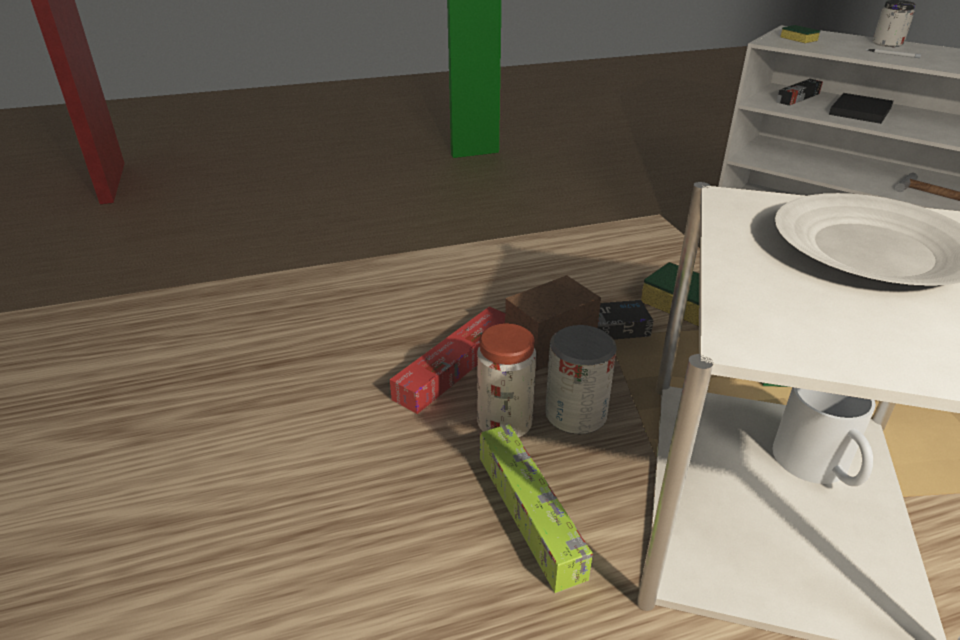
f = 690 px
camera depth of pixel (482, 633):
60.8 centimeters.
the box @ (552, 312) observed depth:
88.3 centimeters.
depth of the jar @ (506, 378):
74.5 centimeters.
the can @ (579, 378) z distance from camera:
76.0 centimeters.
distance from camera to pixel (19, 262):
276.7 centimeters.
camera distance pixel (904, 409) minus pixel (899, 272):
28.3 centimeters.
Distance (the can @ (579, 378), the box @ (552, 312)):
14.4 centimeters.
